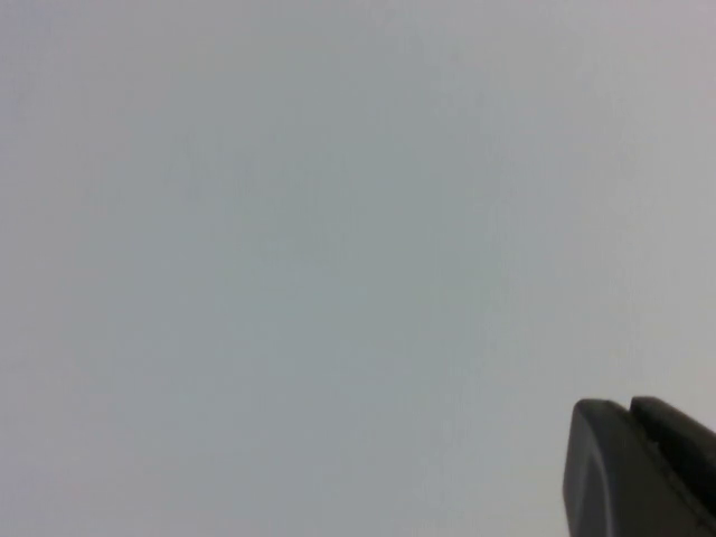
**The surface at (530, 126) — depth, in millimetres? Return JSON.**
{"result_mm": 550}

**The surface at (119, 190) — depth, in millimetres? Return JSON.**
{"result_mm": 574}

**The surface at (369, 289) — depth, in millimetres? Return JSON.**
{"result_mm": 566}

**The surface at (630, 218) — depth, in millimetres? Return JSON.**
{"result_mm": 551}

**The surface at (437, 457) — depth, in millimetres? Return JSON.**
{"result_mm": 574}

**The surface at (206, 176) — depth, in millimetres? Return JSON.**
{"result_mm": 570}

